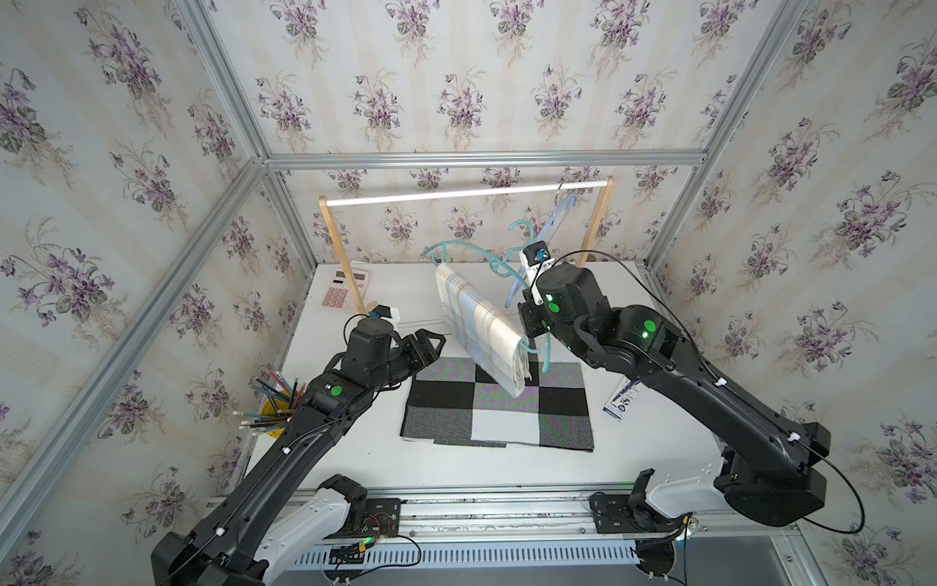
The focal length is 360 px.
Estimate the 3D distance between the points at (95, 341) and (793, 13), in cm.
139.6
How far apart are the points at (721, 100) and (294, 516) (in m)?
1.25
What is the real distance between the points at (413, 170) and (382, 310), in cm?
51.4
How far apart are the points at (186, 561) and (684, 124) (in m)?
1.24
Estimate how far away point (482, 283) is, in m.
0.78
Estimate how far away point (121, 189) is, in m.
0.60
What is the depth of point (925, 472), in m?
0.54
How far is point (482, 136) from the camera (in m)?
0.95
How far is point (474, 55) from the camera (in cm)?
81.4
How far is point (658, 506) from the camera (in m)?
0.62
